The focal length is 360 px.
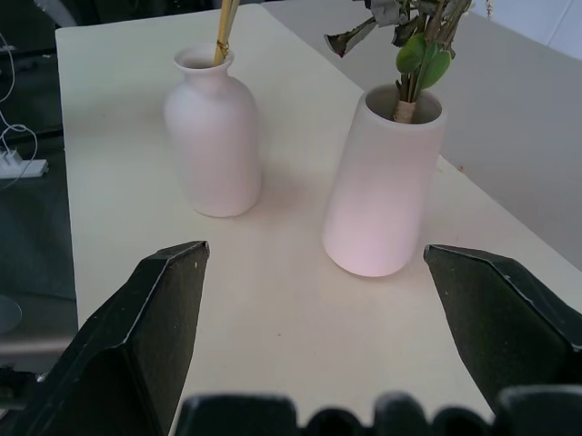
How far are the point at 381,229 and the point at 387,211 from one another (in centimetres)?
1.7

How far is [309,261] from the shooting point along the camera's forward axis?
313mm

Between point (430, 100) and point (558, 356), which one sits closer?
point (558, 356)

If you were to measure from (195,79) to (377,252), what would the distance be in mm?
188

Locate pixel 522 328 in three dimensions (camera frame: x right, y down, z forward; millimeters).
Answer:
(43, 20, 65)

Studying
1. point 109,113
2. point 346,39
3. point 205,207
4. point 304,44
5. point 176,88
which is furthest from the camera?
point 304,44

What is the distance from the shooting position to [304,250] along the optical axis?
1.053 feet

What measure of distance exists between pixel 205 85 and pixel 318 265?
170 millimetres

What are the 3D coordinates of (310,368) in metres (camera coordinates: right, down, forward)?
(0.017, 0.106, 0.251)

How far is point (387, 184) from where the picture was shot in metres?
0.238

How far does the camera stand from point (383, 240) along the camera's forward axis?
0.891 ft

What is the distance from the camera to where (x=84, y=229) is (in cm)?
32.9

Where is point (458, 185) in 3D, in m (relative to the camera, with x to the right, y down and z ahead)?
(0.186, -0.034, 0.386)

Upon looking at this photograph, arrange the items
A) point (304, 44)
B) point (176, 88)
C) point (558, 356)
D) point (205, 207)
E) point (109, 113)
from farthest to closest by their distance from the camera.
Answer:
point (304, 44)
point (109, 113)
point (205, 207)
point (176, 88)
point (558, 356)

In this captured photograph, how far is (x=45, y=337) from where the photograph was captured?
0.406m

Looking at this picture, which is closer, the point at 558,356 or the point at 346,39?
the point at 558,356

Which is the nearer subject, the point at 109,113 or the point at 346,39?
the point at 346,39

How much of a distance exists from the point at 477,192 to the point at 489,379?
1.152 ft

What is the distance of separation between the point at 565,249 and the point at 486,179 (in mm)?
103

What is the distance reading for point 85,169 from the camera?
0.388 meters

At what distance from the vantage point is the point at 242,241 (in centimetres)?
32.6

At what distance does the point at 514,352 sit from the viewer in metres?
0.067

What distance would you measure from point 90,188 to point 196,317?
1.087 feet
